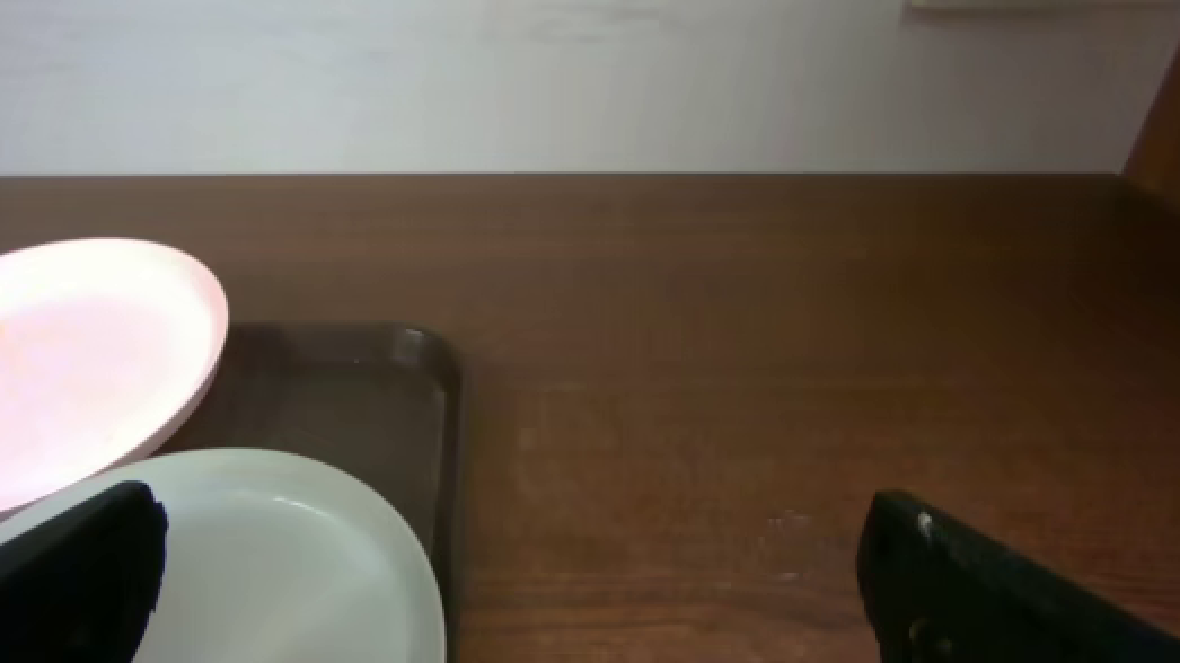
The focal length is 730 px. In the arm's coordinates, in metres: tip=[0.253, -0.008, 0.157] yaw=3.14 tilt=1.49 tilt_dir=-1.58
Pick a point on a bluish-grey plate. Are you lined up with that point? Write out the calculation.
Bluish-grey plate: at (278, 551)
Spot straight below the gripper: below the picture
Offset right in the picture ≈ -0.089 m
Offset up in the picture ≈ 0.125 m
Picture right, in the arm's axes = (cos(yaw), sin(yaw)) = (cos(3.14), sin(3.14)) = (-1.000, 0.002)
Picture up, in the arm's axes = (-sin(yaw), cos(yaw)) = (-0.002, -1.000)
Move = offset right · picture right + offset up · picture up = -0.089 · (-1.000, 0.002) + 0.125 · (-0.002, -1.000) = (0.089, -0.125) m
New position = tip + move = (0.253, -0.008) + (0.089, -0.125) = (0.342, -0.133) m
Length of the move = √(0.089² + (-0.125)²) = 0.153 m
Lined up (within 0.02 m)? 0.153 ≥ 0.02, so no
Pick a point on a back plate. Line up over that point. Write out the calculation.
Back plate: at (7, 375)
Spot straight below the gripper: below the picture
Offset right in the picture ≈ -0.257 m
Offset up in the picture ≈ 0.229 m
Picture right, in the arm's axes = (cos(yaw), sin(yaw)) = (cos(3.14), sin(3.14)) = (-1.000, 0.002)
Picture up, in the arm's axes = (-sin(yaw), cos(yaw)) = (-0.002, -1.000)
Move = offset right · picture right + offset up · picture up = -0.257 · (-1.000, 0.002) + 0.229 · (-0.002, -1.000) = (0.257, -0.230) m
New position = tip + move = (0.253, -0.008) + (0.257, -0.230) = (0.510, -0.238) m
Length of the move = √(0.257² + (-0.230)²) = 0.345 m
Lined up before the move (within 0.02 m)? 0.345 ≥ 0.02, so no
